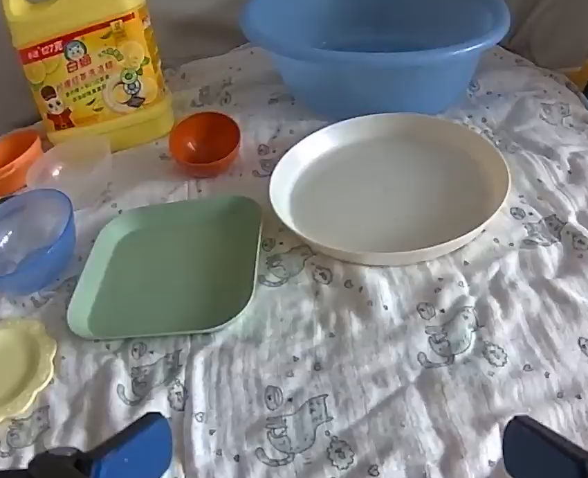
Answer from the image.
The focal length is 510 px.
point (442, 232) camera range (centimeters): 36.2
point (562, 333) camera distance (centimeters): 27.7
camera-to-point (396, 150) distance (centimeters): 44.9
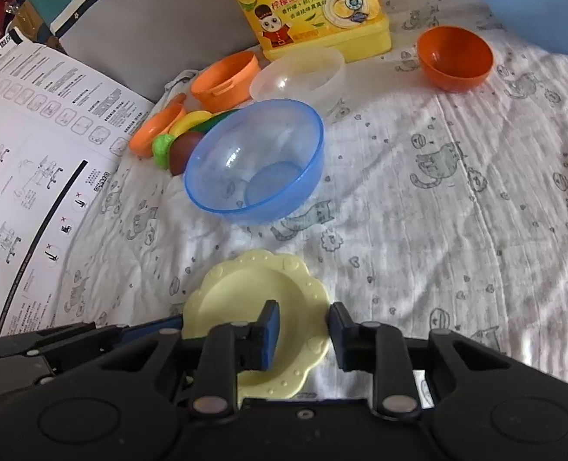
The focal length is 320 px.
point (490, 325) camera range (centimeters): 12.9
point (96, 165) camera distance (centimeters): 46.8
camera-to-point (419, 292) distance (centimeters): 15.6
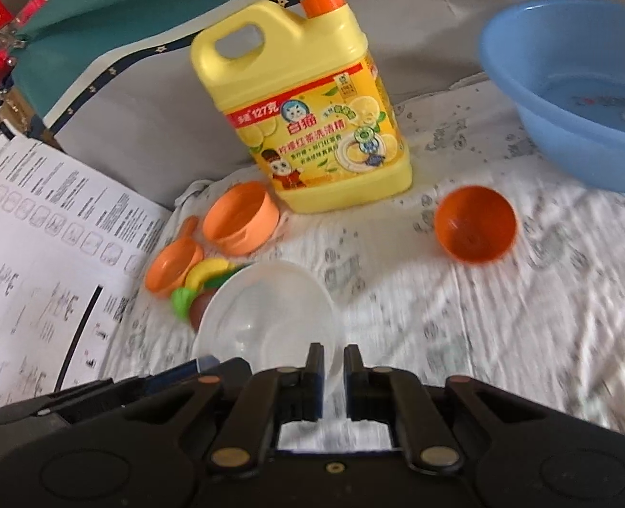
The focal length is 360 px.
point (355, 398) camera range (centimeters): 9.5
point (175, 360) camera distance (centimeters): 36.1
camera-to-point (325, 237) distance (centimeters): 35.8
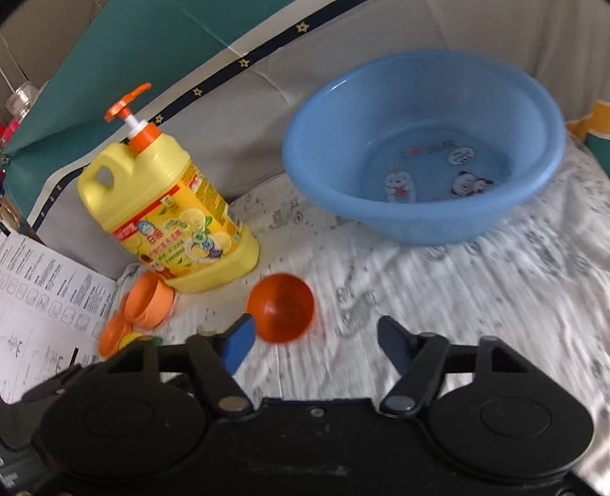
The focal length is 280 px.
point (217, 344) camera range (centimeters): 10.0
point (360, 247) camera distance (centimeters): 28.4
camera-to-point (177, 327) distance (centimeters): 33.8
